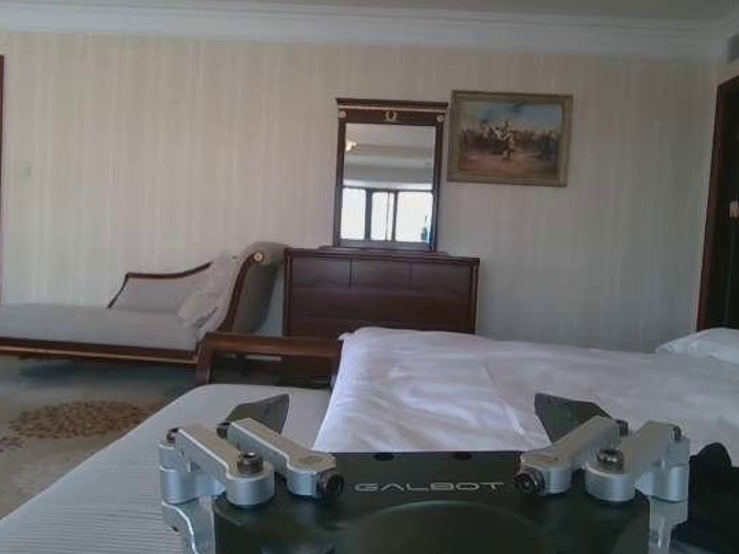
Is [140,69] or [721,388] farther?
[140,69]

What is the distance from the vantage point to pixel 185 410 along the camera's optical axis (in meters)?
1.40

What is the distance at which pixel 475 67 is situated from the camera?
3580 millimetres

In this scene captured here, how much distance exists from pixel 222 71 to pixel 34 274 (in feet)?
6.29

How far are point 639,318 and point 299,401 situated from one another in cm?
288.9

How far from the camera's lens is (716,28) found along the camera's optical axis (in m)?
3.44

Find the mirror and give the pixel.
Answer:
(390, 173)

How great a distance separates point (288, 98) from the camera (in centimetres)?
365.2

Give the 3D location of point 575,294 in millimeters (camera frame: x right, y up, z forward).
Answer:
(1390, -116, 3611)

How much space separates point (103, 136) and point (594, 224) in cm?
338.4

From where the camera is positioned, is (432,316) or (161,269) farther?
(161,269)

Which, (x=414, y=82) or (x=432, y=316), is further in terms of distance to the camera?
(x=414, y=82)

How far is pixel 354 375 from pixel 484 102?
2.86m

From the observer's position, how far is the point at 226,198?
3.70 meters

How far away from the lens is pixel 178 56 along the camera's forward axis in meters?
3.67

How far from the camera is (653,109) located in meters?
3.53

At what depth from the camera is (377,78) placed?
3.62 meters

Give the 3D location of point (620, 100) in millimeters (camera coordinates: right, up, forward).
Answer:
(1667, 1172, 3538)
